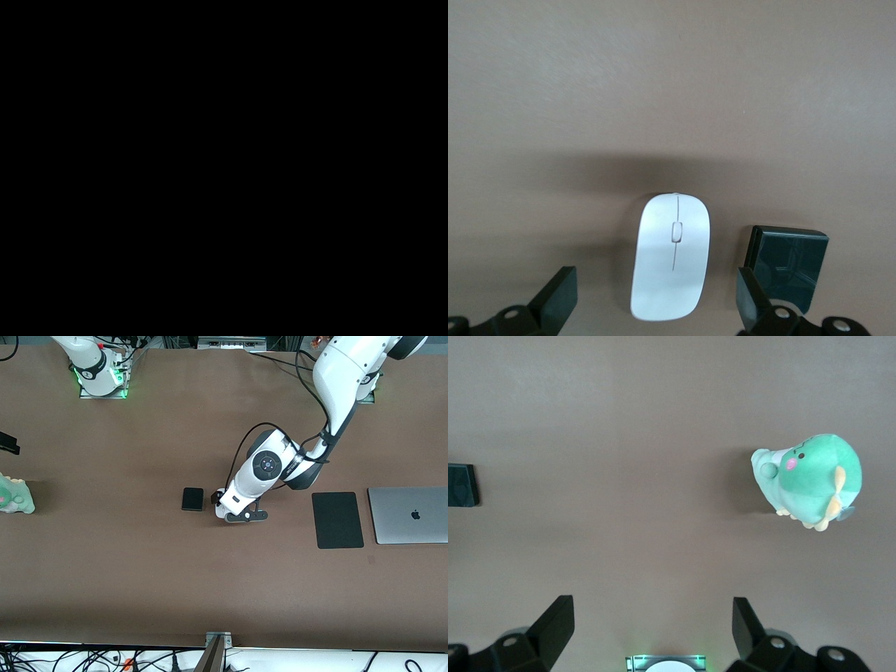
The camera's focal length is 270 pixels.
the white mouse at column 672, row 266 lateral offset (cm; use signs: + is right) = 0.9
